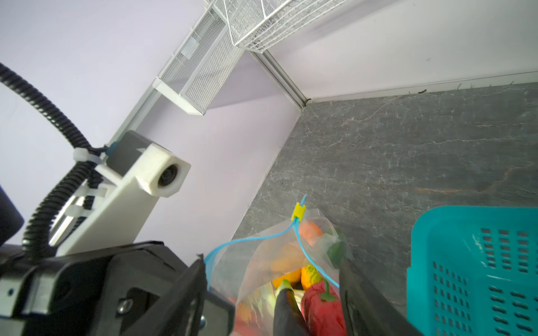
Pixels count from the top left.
**Question:** How far would the fingers have to move in a straight line to touch the teal basket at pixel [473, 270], in cm?
**Answer:** 28.3 cm

